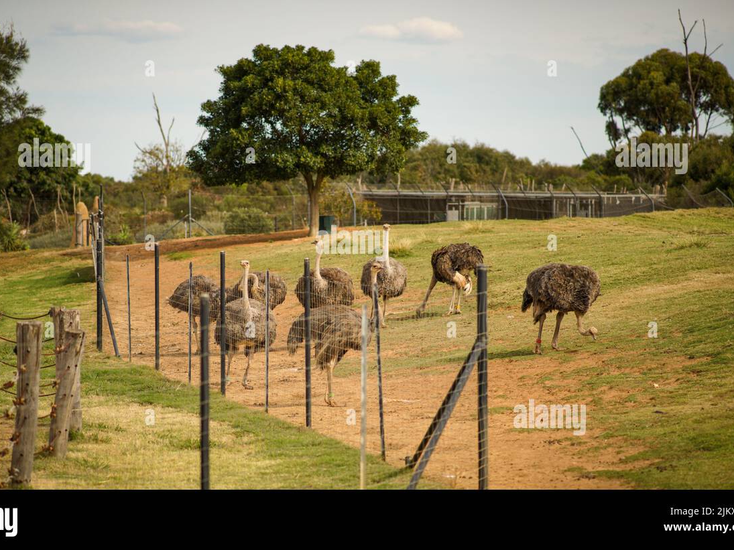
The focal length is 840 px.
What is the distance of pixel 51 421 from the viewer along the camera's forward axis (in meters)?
10.1

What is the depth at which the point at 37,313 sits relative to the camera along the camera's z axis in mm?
24007

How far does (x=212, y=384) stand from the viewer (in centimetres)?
1484

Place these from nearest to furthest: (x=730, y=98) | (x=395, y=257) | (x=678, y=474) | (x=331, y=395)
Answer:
1. (x=678, y=474)
2. (x=331, y=395)
3. (x=395, y=257)
4. (x=730, y=98)

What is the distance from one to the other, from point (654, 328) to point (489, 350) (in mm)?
2960

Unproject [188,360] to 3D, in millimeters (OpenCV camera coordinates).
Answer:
(-3307, 1579, 15592)

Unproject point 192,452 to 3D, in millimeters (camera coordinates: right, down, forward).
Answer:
(-2140, 2181, 10323)

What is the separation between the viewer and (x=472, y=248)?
66.6ft

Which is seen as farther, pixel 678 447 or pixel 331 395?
pixel 331 395

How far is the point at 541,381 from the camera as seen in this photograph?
13301 mm

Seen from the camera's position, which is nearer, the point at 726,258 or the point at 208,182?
the point at 726,258

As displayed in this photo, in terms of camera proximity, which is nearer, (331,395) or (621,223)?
(331,395)

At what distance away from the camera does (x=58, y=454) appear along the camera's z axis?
9.94m

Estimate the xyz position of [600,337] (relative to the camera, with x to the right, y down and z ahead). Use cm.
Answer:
(426, 115, 1548)

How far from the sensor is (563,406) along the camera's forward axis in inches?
466

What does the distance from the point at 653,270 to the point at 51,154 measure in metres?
45.0

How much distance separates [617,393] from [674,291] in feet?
22.1

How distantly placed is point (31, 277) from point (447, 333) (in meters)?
21.0

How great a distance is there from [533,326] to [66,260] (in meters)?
24.2

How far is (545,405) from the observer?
12.0 m

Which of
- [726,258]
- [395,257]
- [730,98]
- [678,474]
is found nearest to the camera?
[678,474]

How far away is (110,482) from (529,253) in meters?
18.1

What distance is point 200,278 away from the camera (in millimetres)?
17799
